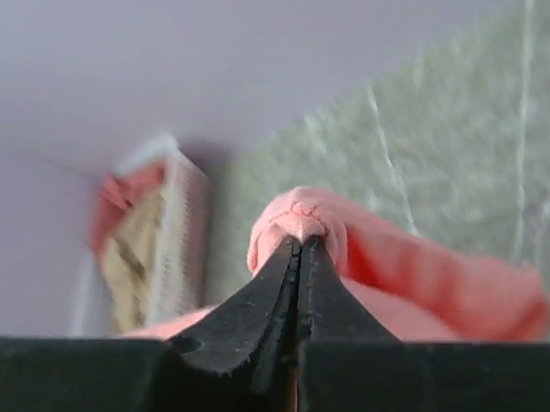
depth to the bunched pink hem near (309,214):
150 millimeters
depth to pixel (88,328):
948 millimeters
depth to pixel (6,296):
899 millimeters
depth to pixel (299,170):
790 millimeters
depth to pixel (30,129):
906 millimeters
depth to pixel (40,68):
757 millimeters
